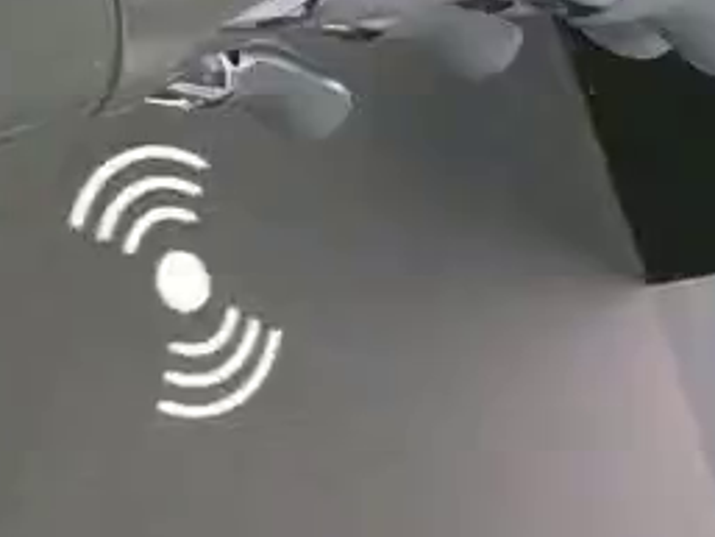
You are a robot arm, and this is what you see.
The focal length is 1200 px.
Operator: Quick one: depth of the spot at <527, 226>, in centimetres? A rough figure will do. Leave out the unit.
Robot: 35
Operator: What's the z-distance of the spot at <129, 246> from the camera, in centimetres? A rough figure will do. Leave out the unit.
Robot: 25
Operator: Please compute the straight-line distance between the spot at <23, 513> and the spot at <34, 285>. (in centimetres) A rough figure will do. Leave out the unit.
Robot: 4
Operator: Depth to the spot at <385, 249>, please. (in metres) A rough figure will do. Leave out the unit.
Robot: 0.31
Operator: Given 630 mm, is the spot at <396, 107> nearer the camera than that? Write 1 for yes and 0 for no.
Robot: 1
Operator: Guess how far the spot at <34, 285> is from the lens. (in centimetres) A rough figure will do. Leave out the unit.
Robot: 23
